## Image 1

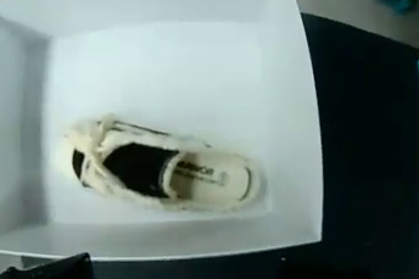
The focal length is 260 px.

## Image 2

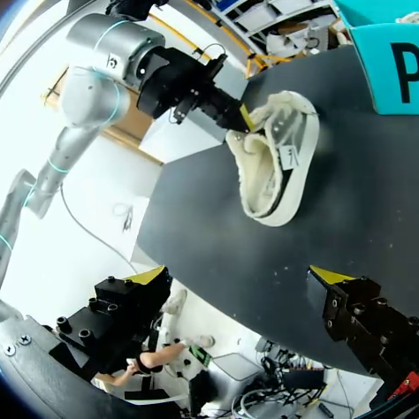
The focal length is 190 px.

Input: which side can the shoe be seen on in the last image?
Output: right
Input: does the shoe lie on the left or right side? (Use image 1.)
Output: left
